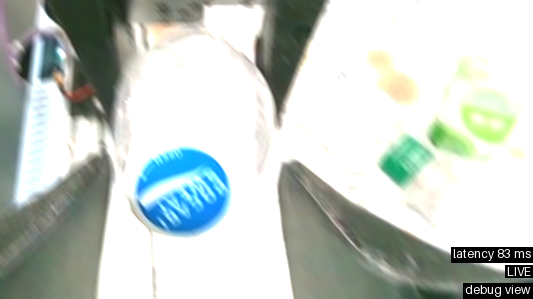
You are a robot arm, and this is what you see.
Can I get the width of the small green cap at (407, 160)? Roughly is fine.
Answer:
3 centimeters.
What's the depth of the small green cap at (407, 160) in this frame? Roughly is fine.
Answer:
44 centimeters.
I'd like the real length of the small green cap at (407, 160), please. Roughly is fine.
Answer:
4 centimeters.
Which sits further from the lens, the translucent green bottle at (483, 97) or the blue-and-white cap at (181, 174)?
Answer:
The translucent green bottle.
